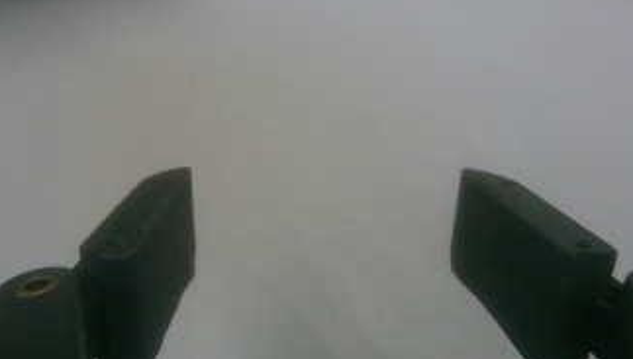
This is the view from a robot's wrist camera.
Comparing the point at 196,275 and the point at 185,0, the smaller distance from the camera belongs to the point at 196,275.
Seen from the camera, of the point at 543,110 and the point at 283,32 the further one is the point at 283,32.
Of the pair the point at 312,2 and the point at 181,265, the one farther out is the point at 312,2.
